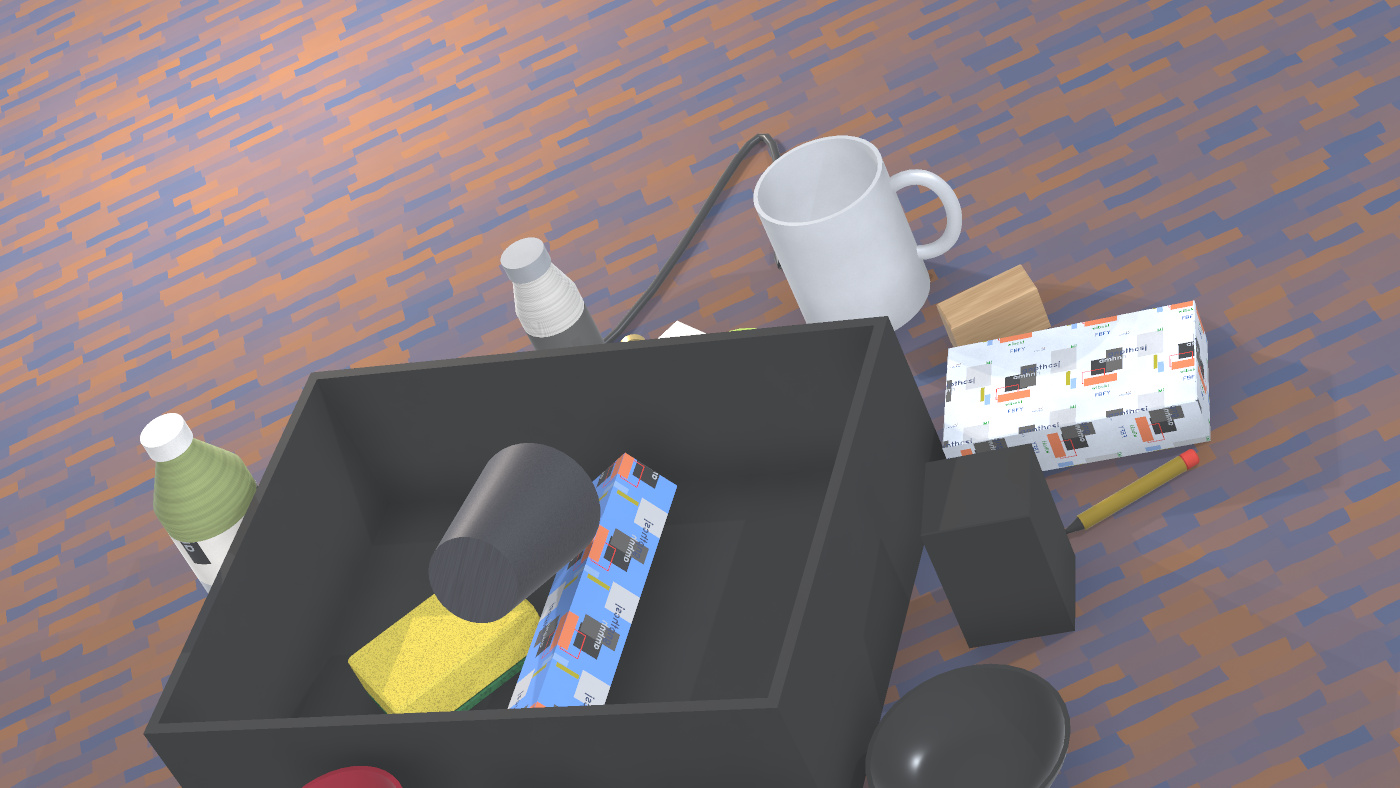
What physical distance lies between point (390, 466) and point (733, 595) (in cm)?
28.3

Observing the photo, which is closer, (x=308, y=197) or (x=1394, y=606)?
(x=1394, y=606)

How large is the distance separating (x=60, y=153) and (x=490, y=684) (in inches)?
34.28

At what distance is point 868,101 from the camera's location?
2.127 metres

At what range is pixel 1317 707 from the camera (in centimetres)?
158.2

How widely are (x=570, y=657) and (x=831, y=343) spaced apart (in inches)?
9.61

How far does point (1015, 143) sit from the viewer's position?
2031 millimetres

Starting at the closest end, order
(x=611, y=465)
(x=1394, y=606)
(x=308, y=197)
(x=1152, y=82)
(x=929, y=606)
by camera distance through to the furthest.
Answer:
(x=1394, y=606) → (x=929, y=606) → (x=611, y=465) → (x=1152, y=82) → (x=308, y=197)

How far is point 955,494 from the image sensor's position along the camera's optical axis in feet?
5.430

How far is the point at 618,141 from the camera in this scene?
86.65 inches

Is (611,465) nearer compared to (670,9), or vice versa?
(611,465)

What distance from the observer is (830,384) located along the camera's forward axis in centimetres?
179.6

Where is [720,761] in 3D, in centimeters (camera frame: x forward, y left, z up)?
(159.8, -1.1, -19.9)

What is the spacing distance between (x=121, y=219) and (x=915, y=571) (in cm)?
88.3

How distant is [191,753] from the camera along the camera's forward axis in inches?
67.60

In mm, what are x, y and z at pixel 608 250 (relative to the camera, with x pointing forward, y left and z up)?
(2106, 65, 102)

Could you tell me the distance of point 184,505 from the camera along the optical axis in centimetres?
184.5
